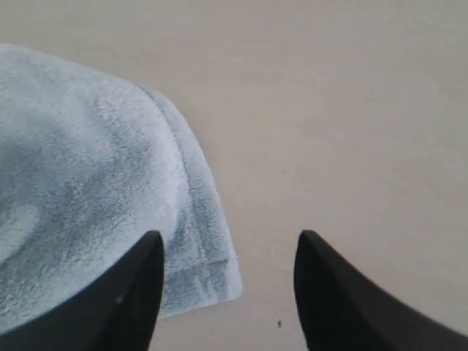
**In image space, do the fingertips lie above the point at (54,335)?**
Yes.

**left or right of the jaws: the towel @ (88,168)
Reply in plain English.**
I'd say left.

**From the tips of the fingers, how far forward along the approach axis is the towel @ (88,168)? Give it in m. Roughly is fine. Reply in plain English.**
Estimated 0.12 m.

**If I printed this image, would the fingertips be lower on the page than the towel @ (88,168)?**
Yes.

